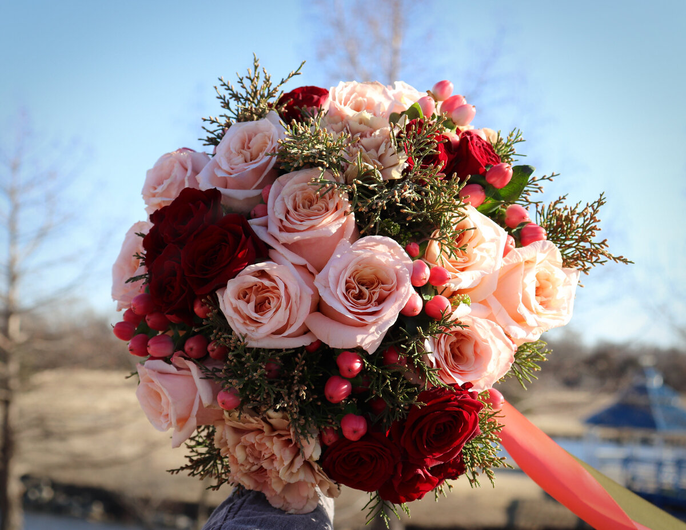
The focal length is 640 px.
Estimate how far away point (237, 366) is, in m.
0.37
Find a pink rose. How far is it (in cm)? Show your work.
Pixel: (361, 293)
Endpoints: (330, 345), (393, 239)
Apparent span = √((393 − 330)² + (345 − 239)²) = 123 px
Physical span ≈ 6.8 cm
Depth = focal length × physical span / apparent span = 640 × 6.8 / 123 = 35.4 cm
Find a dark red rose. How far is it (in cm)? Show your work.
Pixel: (438, 426)
Endpoints: (407, 451), (474, 396)
Apparent span = √((474 − 407)² + (451 − 396)²) = 87 px
Physical span ≈ 4.9 cm
Depth = focal length × physical span / apparent span = 640 × 4.9 / 87 = 36.0 cm
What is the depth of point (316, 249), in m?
0.38
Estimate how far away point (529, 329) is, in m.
0.39
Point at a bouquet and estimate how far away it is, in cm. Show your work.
Pixel: (346, 289)
Endpoints: (140, 368), (603, 200)
Apparent span = √((603 − 140)² + (368 − 200)²) = 493 px
Physical span ≈ 29.2 cm
Depth = focal length × physical span / apparent span = 640 × 29.2 / 493 = 37.9 cm
